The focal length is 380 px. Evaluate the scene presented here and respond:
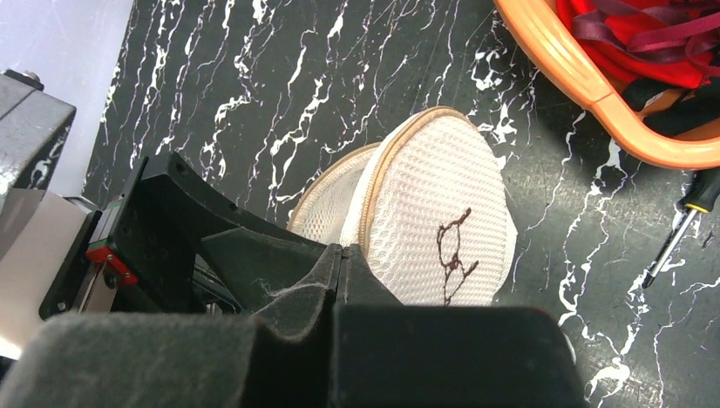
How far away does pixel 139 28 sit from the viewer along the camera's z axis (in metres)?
0.59

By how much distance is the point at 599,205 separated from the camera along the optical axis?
1.090 ft

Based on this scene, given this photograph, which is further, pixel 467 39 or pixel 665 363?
pixel 467 39

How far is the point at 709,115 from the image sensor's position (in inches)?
10.97

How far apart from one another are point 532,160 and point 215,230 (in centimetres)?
29.7

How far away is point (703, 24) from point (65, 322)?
0.31 metres

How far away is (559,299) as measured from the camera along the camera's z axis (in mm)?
340

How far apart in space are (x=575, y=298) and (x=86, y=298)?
357 millimetres

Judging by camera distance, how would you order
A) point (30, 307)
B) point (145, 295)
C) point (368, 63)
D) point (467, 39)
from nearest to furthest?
point (30, 307), point (145, 295), point (467, 39), point (368, 63)

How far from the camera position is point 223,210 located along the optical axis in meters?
0.18

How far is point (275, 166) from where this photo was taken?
473 millimetres

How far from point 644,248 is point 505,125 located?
16.0 centimetres

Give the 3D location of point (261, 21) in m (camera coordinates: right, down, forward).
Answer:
(-0.129, -0.240, 0.496)

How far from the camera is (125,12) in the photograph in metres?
0.61

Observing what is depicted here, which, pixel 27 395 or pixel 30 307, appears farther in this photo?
pixel 30 307

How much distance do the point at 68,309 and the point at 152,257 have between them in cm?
3.3

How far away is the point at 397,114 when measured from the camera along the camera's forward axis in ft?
1.36

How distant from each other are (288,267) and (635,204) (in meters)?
0.30

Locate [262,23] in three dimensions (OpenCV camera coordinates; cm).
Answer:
(-12.7, -23.6, 49.6)

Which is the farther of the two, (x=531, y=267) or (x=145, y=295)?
(x=531, y=267)

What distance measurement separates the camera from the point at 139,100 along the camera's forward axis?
58.2 cm

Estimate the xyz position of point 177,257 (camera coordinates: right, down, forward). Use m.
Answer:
(-0.081, 0.024, 0.167)

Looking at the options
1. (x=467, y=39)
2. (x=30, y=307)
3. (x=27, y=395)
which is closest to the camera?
(x=27, y=395)
